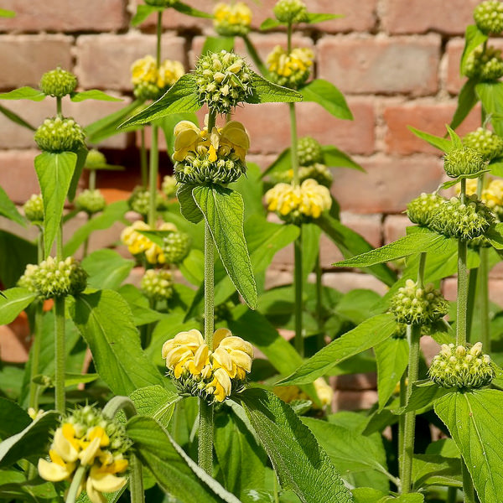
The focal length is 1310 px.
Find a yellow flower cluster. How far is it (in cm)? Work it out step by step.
Location: (208, 363)
Edge pixels: (163, 357), (251, 365)
Apparent size = √((251 − 163)² + (365 − 357)²) = 88 px
Physical size ≈ 7.1 cm
Depth = focal length × physical size ÷ apparent size = 1310 × 7.1 ÷ 88 = 105.7 cm
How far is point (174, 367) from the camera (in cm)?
105.8
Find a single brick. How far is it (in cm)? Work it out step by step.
Location: (381, 64)
Edge pixels: (318, 60), (438, 66)
Apparent size = √((438 − 318)² + (66 − 60)²) = 120 px
Physical size ≈ 19.4 cm
Depth = focal length × physical size ÷ apparent size = 1310 × 19.4 ÷ 120 = 211.8 cm
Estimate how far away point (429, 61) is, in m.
2.117
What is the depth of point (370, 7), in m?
2.123
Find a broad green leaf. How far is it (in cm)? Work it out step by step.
Location: (344, 349)
Edge pixels: (278, 384), (394, 318)
Apparent size = √((394 − 278)² + (384 − 318)²) = 133 px
Physical size ≈ 12.3 cm
Depth = focal length × physical size ÷ apparent size = 1310 × 12.3 ÷ 133 = 121.2 cm
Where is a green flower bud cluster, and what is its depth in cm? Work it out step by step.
Location: (209, 169)
Edge pixels: (174, 171), (246, 168)
Apparent size = √((246 − 174)² + (171 − 168)²) = 72 px
Physical size ≈ 5.7 cm
Depth = focal length × physical size ÷ apparent size = 1310 × 5.7 ÷ 72 = 103.7 cm
